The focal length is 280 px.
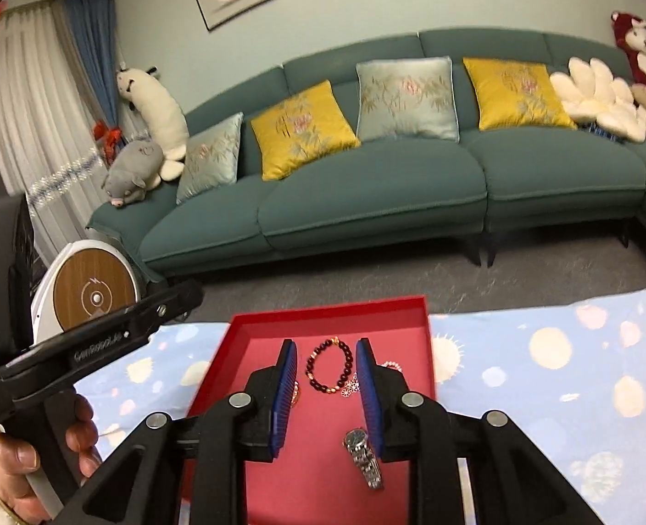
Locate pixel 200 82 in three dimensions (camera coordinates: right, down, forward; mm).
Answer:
(-757, -1127, 1376)

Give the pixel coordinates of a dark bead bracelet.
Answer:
[330,365]

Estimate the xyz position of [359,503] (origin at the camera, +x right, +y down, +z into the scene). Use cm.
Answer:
(3.0, 19.7, 16.8)

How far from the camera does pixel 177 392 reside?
0.325m

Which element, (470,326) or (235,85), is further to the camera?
(235,85)

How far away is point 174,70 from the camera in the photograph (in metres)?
1.342

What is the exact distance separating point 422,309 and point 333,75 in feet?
4.198

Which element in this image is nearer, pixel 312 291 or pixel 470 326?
pixel 470 326

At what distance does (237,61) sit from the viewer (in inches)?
50.16

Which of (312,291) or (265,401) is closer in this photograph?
(265,401)

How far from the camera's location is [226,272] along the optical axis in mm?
1406

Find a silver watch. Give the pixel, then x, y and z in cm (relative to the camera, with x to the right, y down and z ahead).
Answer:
[363, 456], at (3.4, 16.0, 19.2)

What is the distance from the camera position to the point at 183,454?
0.060 metres

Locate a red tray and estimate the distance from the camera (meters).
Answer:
(402, 334), 0.303 meters

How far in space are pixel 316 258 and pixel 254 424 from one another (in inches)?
46.04

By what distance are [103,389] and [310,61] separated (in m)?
1.509

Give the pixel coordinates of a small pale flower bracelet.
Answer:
(351,388)

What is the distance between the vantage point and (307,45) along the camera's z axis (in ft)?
3.824

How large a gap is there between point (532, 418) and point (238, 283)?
1256 millimetres

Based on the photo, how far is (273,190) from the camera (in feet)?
3.223

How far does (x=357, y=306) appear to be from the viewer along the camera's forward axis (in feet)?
0.995
